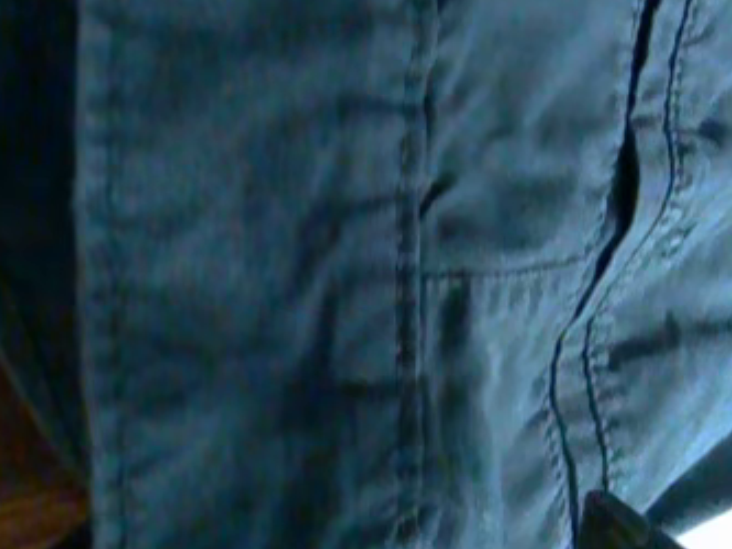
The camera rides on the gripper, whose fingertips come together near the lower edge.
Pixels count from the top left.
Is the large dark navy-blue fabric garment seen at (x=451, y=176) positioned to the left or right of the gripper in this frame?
right
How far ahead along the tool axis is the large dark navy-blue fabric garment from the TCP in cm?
2.8
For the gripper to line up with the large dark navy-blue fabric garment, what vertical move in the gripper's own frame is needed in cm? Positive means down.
-4.1
